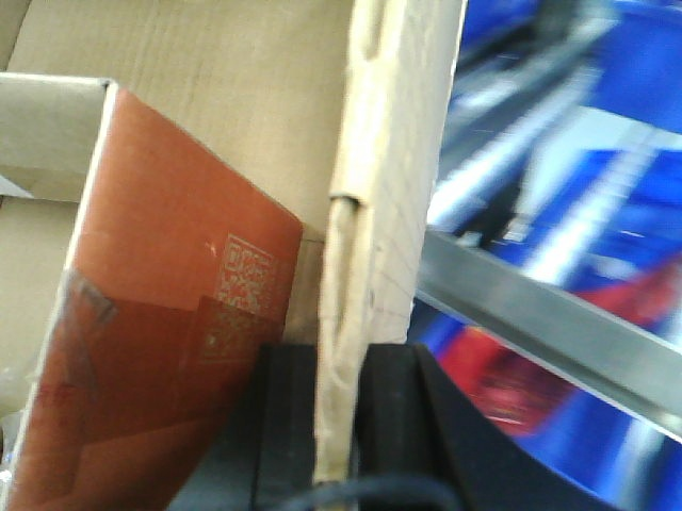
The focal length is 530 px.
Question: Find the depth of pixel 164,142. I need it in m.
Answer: 0.105 meters

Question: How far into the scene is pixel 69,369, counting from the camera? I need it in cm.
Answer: 8.9 centimeters

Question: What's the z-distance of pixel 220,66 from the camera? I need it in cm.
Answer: 31.0 centimeters

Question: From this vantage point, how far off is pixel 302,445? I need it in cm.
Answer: 8.1 centimeters

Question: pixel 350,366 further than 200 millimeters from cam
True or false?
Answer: false

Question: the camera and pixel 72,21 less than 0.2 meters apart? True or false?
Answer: false

